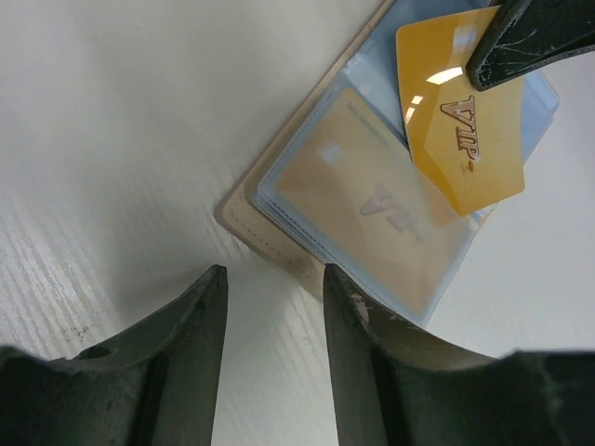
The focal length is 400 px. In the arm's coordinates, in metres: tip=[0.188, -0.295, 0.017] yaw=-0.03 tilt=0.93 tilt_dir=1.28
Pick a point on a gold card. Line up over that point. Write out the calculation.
Gold card: pixel (350, 181)
Going straight down, the gripper lands at: (266, 271)
Error right in the picture ≈ 0.032 m
Error up in the picture ≈ 0.035 m
Picture right, in the arm's axes = (cos(yaw), sin(yaw)) = (cos(-0.03), sin(-0.03)) = (1.000, -0.030)
Picture up, in the arm's axes = (-sin(yaw), cos(yaw)) = (0.030, 1.000)
Move = error right × picture right + error up × picture up = 0.032 × (1.000, -0.030) + 0.035 × (0.030, 1.000) = (0.033, 0.034) m
Target = tip + move = (0.188, -0.295) + (0.033, 0.034) = (0.221, -0.261) m
Distance to move = √(0.033² + 0.034²) = 0.047 m
Lined up before the move (within 0.02 m)? 0.047 ≥ 0.02, so no
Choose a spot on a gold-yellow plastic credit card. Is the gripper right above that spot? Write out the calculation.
Gold-yellow plastic credit card: pixel (460, 120)
Going straight down, the gripper lands at: (266, 271)
Error right in the picture ≈ 0.081 m
Error up in the picture ≈ 0.061 m
Picture right, in the arm's axes = (cos(yaw), sin(yaw)) = (cos(-0.03), sin(-0.03)) = (1.000, -0.030)
Picture up, in the arm's axes = (-sin(yaw), cos(yaw)) = (0.030, 1.000)
Move = error right × picture right + error up × picture up = 0.081 × (1.000, -0.030) + 0.061 × (0.030, 1.000) = (0.083, 0.059) m
Target = tip + move = (0.188, -0.295) + (0.083, 0.059) = (0.271, -0.236) m
Distance to move = √(0.083² + 0.059²) = 0.102 m
Lined up (within 0.02 m)? 0.102 ≥ 0.02, so no
